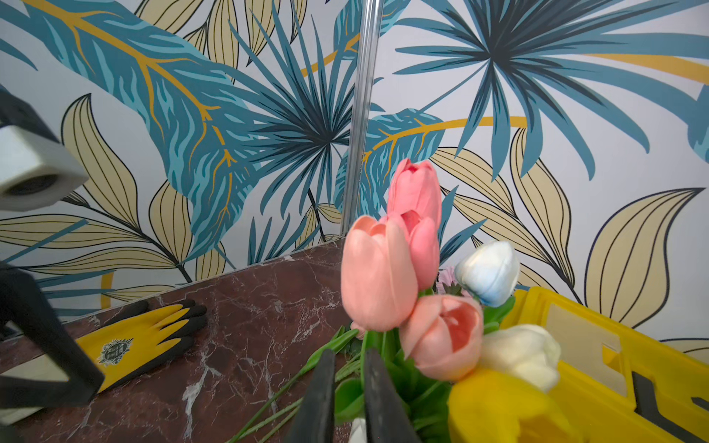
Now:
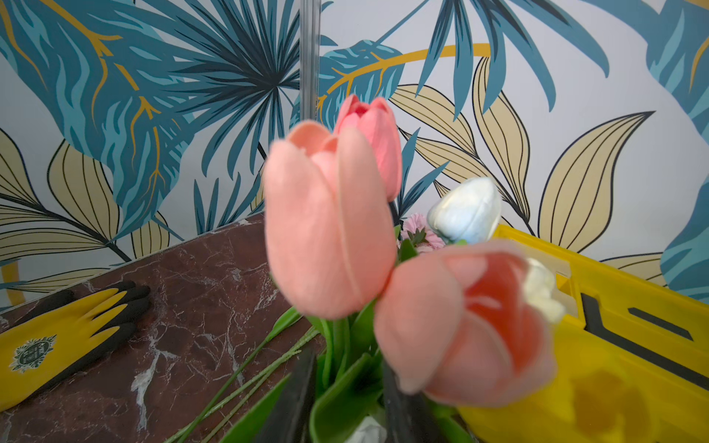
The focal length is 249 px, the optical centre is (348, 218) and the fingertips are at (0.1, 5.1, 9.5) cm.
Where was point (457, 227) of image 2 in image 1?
[483, 284]
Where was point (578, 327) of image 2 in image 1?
[626, 408]
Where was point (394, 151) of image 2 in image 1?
[437, 204]
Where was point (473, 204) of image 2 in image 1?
[496, 265]
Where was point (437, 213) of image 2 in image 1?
[464, 269]
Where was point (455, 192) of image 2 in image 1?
[481, 252]
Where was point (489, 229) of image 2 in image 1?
[509, 287]
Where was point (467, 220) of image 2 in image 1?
[492, 278]
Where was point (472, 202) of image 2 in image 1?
[495, 263]
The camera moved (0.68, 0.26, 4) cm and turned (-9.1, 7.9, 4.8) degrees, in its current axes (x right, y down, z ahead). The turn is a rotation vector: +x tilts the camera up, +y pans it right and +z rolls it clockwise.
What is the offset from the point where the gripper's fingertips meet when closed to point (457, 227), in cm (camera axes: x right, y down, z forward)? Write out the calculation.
Same point in image 1: (483, 284)
Lens distortion: small
Corrected for the turn = (483, 284) rotated by (9.1, -7.9, -4.8) degrees = (442, 231)
Disparity in x = 442 − 457 = -15 px
Pixels from centre = 442 − 348 = 94 px
Depth = (focal length × move right − pixels from centre × move ahead) ÷ disparity = (249 × 0.68 − 94 × 4) ÷ (-15) = (169.32 − 376) ÷ (-15) = -206.68 ÷ (-15) = 13.8 cm
Right of the camera = (x − centre x) × depth ÷ focal length = (457 − 348) × 13.8 ÷ 249 = 6.0 cm
Down from the camera = (y − centre y) × depth ÷ focal length = (227 − 218) × 13.8 ÷ 249 = 0.5 cm
From the fingertips = (right, down, depth) − fingertips = (6.0, 0.5, 13.8) − (0.1, 5.1, 9.5) = (5.9, -4.6, 4.3) cm
If I closed now, would that point be between the fingertips? no
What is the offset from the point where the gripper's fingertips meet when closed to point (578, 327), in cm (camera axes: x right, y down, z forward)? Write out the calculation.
Same point in image 1: (626, 408)
Lens distortion: small
Corrected for the turn = (626, 408) rotated by (9.1, -7.9, -4.8) degrees = (550, 317)
Disparity in x = 550 − 578 = -28 px
Pixels from centre = 550 − 348 = 202 px
Depth = (focal length × move right − pixels from centre × move ahead) ÷ disparity = (249 × 0.68 − 202 × 4) ÷ (-28) = (169.32 − 808) ÷ (-28) = -638.68 ÷ (-28) = 22.8 cm
Right of the camera ≈ 21.0 cm
Down from the camera ≈ 9.4 cm
From the fingertips = (right, down, depth) − fingertips = (21.0, 9.4, 22.8) − (0.1, 5.1, 9.5) = (20.9, 4.3, 13.3) cm
If I closed now, would that point be between the fingertips? no
